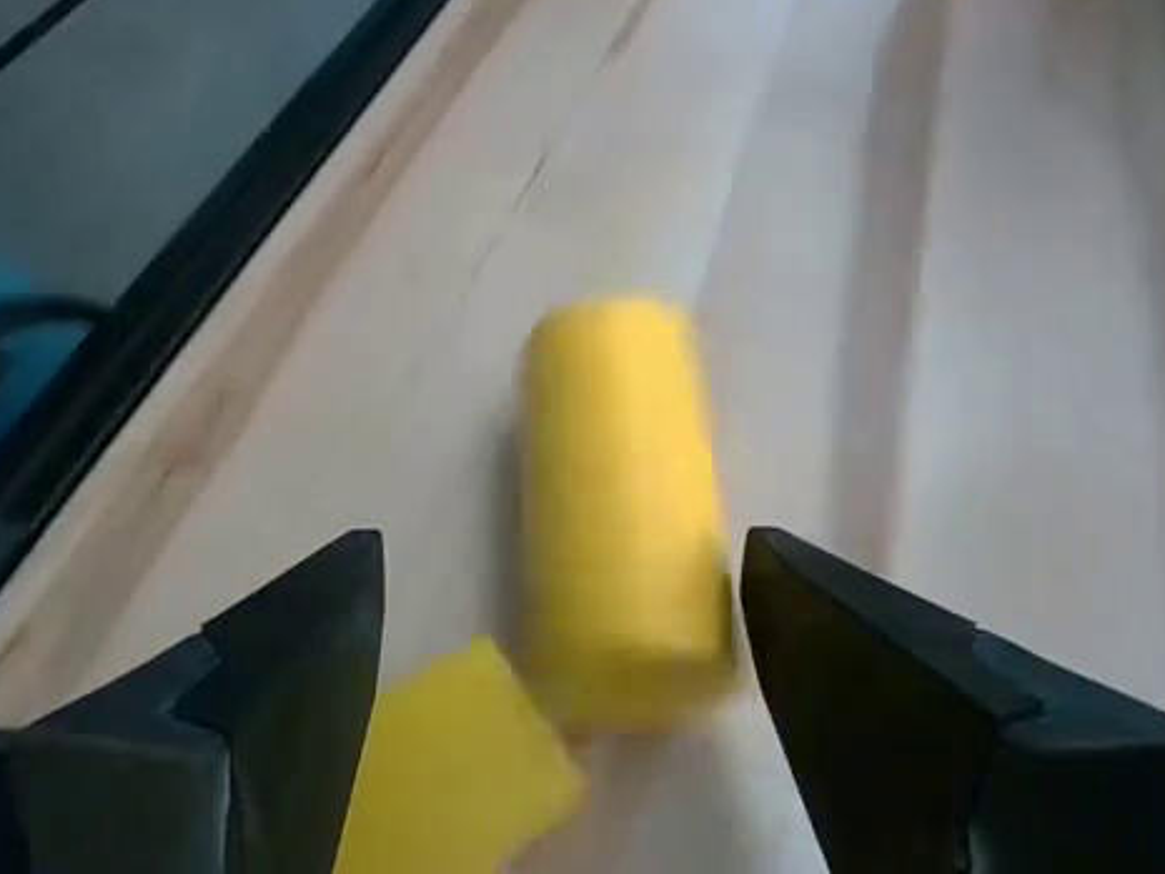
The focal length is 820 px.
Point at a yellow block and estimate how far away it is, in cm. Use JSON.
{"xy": [630, 584], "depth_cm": 10.7}
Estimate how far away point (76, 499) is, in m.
0.151
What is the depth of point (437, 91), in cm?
22.1
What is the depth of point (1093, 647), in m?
0.125
